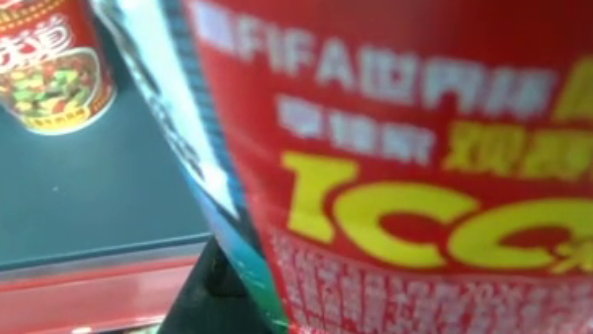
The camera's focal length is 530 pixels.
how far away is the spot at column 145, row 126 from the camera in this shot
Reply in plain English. The spot at column 145, row 126 sits 364 mm from the camera.
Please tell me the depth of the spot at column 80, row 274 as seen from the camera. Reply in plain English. The spot at column 80, row 274 lies at roughly 310 mm from the camera.
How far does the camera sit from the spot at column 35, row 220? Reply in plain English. The estimated depth of the spot at column 35, row 220 from the camera is 328 mm.
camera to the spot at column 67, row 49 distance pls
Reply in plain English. The depth of the spot at column 67, row 49 is 322 mm.
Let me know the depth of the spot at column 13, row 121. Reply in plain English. The scene depth at the spot at column 13, row 121 is 377 mm.
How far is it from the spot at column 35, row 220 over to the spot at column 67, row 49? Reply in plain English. Measured in 3D, the distance from the spot at column 35, row 220 to the spot at column 67, row 49 is 101 mm.
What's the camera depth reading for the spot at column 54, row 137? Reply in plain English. The spot at column 54, row 137 is at a depth of 365 mm.
